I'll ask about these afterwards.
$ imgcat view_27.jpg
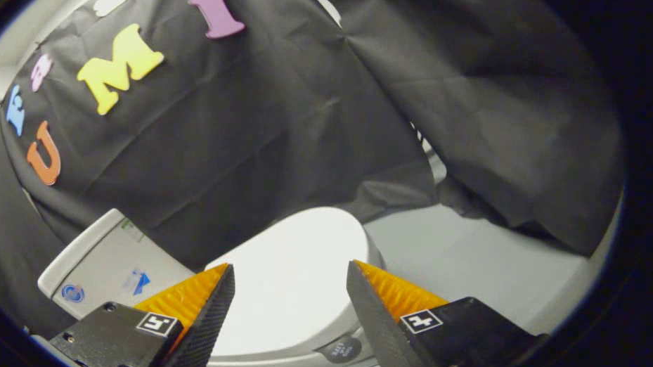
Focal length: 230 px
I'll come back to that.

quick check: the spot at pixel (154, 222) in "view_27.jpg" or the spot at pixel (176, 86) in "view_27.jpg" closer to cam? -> The spot at pixel (176, 86) in "view_27.jpg"
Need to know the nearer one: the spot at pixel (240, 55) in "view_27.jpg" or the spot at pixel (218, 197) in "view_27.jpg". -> The spot at pixel (240, 55) in "view_27.jpg"
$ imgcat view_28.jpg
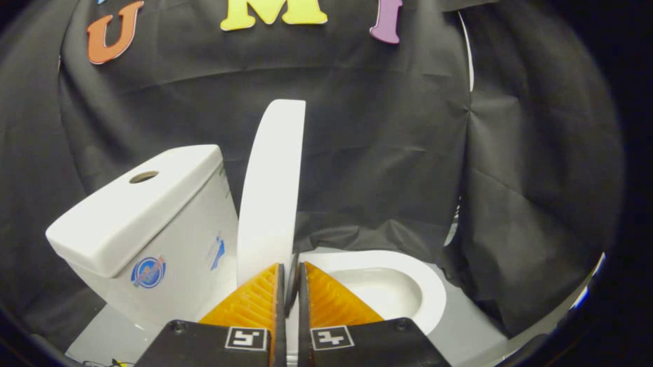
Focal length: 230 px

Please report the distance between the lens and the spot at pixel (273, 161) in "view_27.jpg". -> 100.8cm
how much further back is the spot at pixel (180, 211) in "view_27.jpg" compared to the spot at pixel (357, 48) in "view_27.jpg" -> 21.5cm
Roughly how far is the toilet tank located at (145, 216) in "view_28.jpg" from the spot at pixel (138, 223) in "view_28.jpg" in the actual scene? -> 1.6cm
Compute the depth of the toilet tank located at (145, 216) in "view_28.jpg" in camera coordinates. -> 17.6cm
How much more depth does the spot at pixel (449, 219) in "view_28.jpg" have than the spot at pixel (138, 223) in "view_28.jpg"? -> 95.3cm
